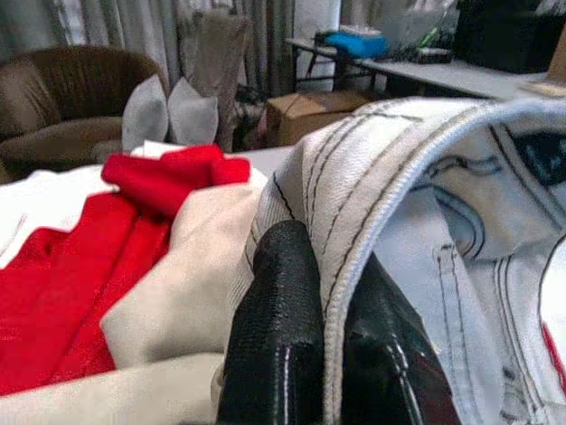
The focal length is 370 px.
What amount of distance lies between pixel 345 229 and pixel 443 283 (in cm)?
5.2

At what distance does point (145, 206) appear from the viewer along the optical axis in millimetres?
359

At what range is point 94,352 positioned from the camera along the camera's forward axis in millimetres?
226

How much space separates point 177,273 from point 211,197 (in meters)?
0.12

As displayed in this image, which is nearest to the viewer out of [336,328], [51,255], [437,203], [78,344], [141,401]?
[336,328]

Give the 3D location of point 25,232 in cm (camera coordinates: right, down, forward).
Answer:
(-25.7, 2.0, 36.6)

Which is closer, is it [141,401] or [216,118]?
[141,401]

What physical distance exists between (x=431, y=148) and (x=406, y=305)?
0.03 meters

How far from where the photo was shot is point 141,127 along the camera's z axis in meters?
1.08

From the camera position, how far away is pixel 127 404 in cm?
15.5

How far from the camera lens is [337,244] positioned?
6.4 centimetres

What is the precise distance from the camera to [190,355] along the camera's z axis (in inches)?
7.05

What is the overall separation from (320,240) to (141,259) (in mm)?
276

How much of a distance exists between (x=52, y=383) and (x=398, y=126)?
23.3 centimetres

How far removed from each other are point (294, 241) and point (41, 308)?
0.25m

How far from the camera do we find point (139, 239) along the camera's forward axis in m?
0.33

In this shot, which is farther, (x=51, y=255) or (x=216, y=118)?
(x=216, y=118)

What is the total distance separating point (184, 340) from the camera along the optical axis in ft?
0.59

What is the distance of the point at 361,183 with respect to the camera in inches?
2.61

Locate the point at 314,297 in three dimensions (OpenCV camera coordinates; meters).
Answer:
(0.005, 0.014, 0.062)

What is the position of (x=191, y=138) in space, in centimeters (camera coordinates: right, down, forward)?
(-28.7, -23.0, 114.5)

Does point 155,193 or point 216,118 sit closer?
point 155,193

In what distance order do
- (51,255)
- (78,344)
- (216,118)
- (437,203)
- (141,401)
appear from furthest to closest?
(216,118)
(51,255)
(78,344)
(141,401)
(437,203)
